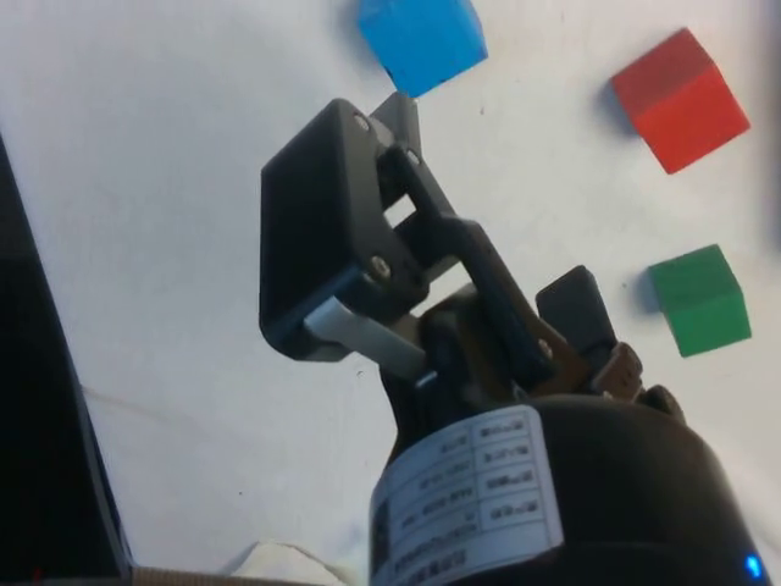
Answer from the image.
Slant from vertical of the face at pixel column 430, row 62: 87°
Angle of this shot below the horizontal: 49°
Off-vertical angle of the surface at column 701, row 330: 87°
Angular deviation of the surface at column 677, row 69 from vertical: 1°
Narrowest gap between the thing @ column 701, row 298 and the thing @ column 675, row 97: 11.0 cm
